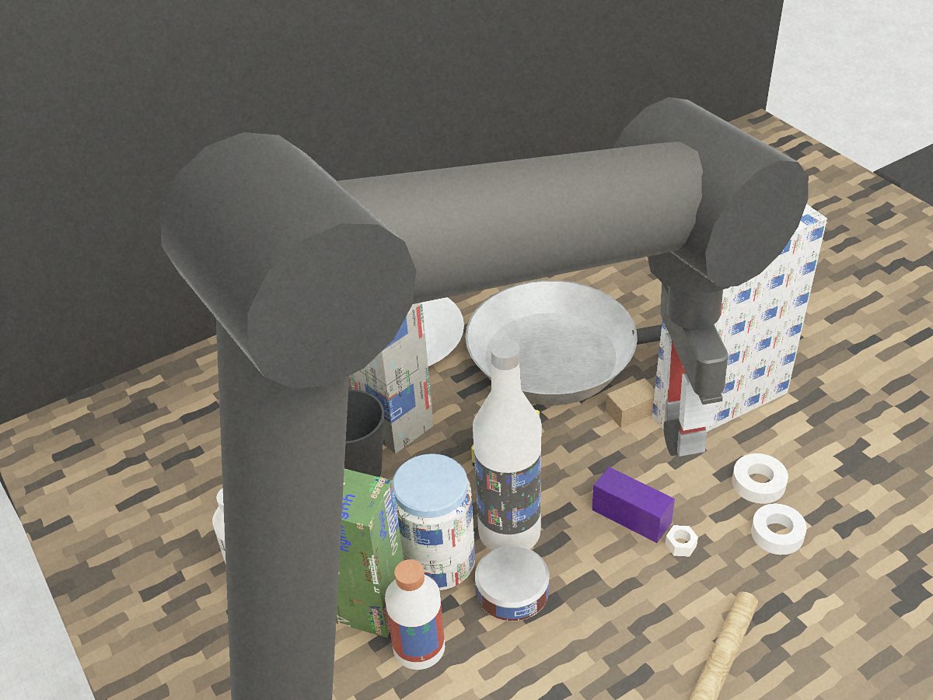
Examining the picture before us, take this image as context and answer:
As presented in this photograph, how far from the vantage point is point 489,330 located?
1.557 m

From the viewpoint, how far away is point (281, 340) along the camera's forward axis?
57.9 centimetres

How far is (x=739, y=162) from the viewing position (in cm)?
76.7

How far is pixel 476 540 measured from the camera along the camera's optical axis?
1296 millimetres

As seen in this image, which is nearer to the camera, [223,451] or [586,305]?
[223,451]

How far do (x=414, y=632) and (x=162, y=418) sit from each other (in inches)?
21.36

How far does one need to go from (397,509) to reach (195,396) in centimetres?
46.2

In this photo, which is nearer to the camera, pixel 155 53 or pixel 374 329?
pixel 374 329

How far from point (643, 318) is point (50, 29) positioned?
2.891ft

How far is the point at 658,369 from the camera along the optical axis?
4.487 ft

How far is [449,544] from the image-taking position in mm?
1186

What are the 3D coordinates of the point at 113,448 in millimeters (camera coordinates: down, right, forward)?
(132, -473, 1434)

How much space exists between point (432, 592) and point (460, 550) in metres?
0.099

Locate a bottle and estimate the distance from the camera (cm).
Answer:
[414, 617], 110.5 cm

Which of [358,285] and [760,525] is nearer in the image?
[358,285]

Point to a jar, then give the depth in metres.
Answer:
(436,517), 1.157 metres

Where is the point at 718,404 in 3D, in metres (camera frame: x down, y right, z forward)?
(0.071, 0.326, 1.384)

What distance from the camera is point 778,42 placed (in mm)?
3645

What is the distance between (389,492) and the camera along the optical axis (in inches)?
43.63
